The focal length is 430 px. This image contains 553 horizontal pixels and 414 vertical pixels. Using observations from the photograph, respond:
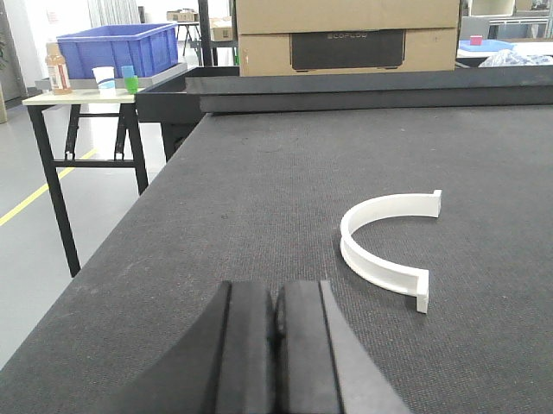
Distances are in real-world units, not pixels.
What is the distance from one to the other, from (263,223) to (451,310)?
0.218 metres

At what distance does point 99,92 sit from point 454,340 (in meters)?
1.601

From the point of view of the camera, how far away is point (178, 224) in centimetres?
49.9

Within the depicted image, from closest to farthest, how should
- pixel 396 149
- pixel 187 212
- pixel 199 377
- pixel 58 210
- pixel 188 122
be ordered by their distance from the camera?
1. pixel 199 377
2. pixel 187 212
3. pixel 396 149
4. pixel 188 122
5. pixel 58 210

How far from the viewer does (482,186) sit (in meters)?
0.550

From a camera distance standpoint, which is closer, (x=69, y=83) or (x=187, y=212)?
(x=187, y=212)

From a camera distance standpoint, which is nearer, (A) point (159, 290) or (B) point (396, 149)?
(A) point (159, 290)

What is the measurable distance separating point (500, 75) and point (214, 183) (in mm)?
696

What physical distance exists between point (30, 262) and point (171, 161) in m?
1.727

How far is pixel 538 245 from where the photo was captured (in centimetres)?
41.4

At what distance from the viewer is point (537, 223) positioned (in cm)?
45.5

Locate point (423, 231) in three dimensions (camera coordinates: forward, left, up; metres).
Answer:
(0.451, -0.167, -0.043)

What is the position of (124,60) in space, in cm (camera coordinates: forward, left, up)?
(165.0, 54.4, 50.6)

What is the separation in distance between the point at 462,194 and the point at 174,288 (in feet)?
1.206

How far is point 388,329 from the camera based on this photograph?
1.046 feet

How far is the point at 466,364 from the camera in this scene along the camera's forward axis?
28.4 centimetres

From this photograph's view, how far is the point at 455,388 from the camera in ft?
0.879

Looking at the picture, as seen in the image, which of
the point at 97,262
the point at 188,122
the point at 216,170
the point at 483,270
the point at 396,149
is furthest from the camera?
the point at 188,122

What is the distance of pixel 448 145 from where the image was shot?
2.331 ft

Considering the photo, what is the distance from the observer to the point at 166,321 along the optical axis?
1.120 ft

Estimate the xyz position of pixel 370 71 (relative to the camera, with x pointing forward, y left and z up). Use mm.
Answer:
(961, -236, 272)

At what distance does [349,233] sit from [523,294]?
0.509 ft

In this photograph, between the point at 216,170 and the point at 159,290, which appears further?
the point at 216,170
